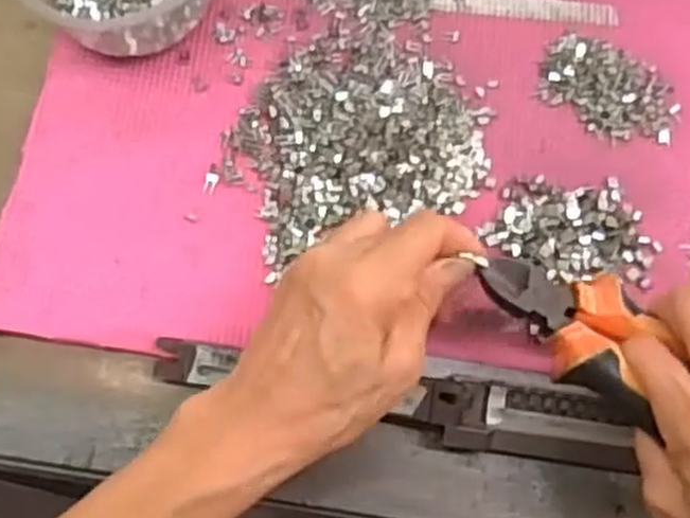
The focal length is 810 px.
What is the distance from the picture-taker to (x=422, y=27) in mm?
465

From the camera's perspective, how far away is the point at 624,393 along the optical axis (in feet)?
1.093

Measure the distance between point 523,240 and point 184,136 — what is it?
18.7cm

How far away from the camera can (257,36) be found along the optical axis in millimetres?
459

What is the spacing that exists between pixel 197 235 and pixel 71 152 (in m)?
0.084

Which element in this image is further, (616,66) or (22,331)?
(616,66)

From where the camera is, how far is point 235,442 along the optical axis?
0.314m

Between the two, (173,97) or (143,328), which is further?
(173,97)

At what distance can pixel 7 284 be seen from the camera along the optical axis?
403 mm

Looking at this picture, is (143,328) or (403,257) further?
(143,328)

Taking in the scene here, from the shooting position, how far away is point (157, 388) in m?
0.399

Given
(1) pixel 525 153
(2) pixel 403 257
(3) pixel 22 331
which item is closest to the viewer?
(2) pixel 403 257

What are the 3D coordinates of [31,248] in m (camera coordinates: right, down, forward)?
(-0.160, -0.005, 0.409)

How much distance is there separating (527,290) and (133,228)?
202 millimetres

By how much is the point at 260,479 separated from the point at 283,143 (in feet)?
0.610

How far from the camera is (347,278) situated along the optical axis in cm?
31.6

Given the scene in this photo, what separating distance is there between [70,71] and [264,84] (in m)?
0.108

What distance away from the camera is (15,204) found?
0.416 m

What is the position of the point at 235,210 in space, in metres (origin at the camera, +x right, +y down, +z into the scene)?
(-0.057, -0.026, 0.423)

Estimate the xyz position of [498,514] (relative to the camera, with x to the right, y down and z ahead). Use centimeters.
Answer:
(7.3, 12.1, 38.7)

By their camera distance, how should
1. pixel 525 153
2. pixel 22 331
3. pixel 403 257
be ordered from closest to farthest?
pixel 403 257, pixel 22 331, pixel 525 153

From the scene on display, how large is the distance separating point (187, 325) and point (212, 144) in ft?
0.329

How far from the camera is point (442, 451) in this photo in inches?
15.59
